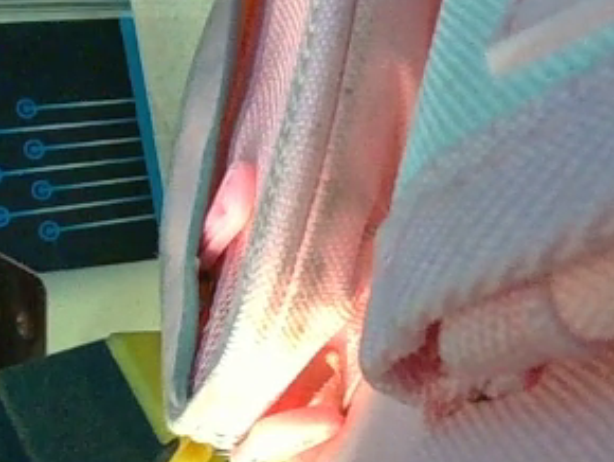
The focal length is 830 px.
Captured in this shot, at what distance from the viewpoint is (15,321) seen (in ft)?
0.933

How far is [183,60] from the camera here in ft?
2.045

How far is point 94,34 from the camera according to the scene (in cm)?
77.9

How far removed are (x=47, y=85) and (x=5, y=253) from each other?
0.154 metres

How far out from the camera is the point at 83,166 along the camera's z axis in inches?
30.12

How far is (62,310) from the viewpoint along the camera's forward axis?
1.760 feet

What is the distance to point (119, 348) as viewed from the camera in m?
0.215

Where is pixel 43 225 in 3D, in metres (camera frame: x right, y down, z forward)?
(-0.232, -0.004, 0.748)

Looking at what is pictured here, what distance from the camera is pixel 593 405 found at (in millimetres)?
73

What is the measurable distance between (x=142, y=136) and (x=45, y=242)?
13.0cm

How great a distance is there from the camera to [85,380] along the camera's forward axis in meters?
0.214

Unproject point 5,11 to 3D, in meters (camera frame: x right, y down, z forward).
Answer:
(-0.261, -0.189, 0.743)

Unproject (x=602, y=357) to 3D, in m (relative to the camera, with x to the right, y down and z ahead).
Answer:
(0.027, 0.012, 0.074)

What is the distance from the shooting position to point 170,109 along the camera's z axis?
674 mm
